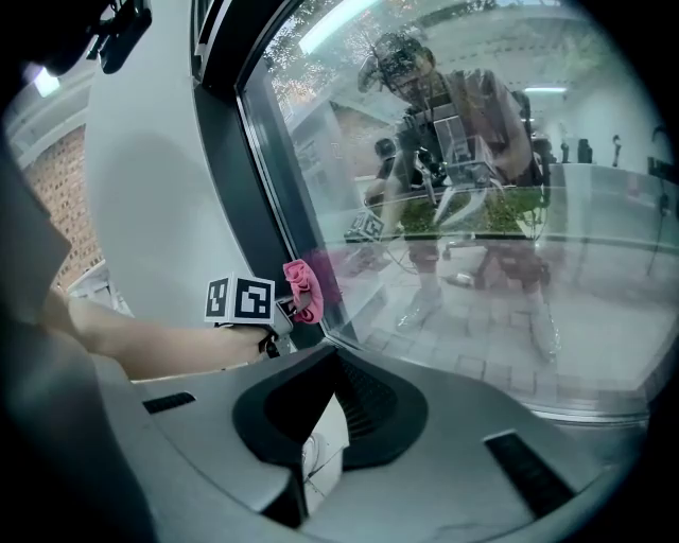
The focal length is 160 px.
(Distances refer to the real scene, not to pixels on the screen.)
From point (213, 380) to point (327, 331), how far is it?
45.2 centimetres

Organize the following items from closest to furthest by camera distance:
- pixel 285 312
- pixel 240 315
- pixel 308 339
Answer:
pixel 240 315
pixel 285 312
pixel 308 339

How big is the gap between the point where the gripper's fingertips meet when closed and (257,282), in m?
0.145

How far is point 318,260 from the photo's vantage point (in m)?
0.439

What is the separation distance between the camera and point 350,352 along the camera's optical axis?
9.5cm

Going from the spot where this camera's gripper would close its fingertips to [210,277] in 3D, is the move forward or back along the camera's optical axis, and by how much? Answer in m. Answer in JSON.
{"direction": "forward", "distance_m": 0.176}

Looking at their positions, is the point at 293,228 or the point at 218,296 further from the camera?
the point at 293,228

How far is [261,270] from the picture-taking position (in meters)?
0.344

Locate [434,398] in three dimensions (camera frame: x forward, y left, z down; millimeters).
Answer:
(44, -36, 48)

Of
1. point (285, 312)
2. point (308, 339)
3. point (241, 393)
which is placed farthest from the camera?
point (308, 339)

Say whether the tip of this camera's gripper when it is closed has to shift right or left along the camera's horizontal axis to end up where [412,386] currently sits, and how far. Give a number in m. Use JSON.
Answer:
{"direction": "right", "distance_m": 0.038}

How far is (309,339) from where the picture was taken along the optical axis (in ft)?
1.478

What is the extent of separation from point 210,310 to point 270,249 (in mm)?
196

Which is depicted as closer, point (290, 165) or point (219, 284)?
point (219, 284)

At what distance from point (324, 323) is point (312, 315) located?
0.527 ft

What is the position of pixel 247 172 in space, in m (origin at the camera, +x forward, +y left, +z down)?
(0.289, 0.193, -0.212)

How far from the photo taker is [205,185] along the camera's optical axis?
24.9cm

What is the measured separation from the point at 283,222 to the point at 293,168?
143 millimetres

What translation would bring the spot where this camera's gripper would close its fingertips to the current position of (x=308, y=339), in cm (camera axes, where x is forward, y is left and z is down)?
(34.3, 7.7, 15.6)

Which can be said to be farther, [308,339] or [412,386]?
[308,339]

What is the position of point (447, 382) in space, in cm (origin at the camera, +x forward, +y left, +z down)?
(5.1, -4.7, 4.8)

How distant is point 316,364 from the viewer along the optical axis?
8.2 centimetres

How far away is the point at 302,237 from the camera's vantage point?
39.5cm

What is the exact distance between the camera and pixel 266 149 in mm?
296

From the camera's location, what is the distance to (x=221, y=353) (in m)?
0.169

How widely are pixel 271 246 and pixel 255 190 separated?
5.14 inches

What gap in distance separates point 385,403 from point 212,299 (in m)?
0.230
